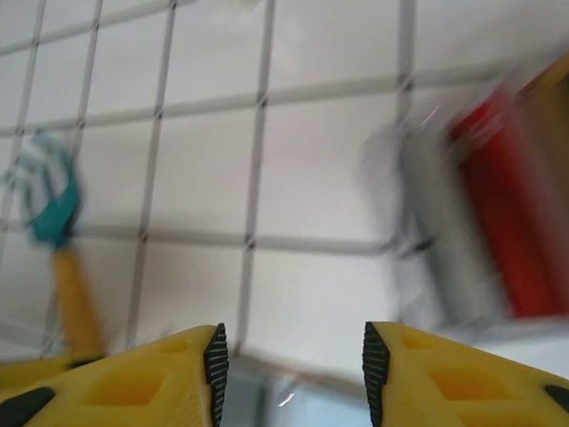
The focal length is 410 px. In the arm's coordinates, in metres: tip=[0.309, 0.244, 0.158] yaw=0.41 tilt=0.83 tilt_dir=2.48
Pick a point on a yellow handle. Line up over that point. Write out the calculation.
Yellow handle: at (75, 308)
Going straight down, the gripper lands at: (421, 313)
Offset right in the picture ≈ -0.259 m
Offset up in the picture ≈ 0.001 m
Picture right, in the arm's axes = (cos(yaw), sin(yaw)) = (cos(0.41), sin(0.41)) = (0.917, 0.399)
Picture up, in the arm's axes = (-sin(yaw), cos(yaw)) = (-0.399, 0.917)
Move = offset right · picture right + offset up · picture up = -0.259 · (0.917, 0.399) + 0.001 · (-0.399, 0.917) = (-0.238, -0.102) m
Goal = tip + move = (0.309, 0.244) + (-0.238, -0.102) = (0.071, 0.142) m
Length of the move = √((-0.238)² + (-0.102)²) = 0.259 m
Lined up to begin with (within 0.02 m)? 0.259 ≥ 0.02, so no
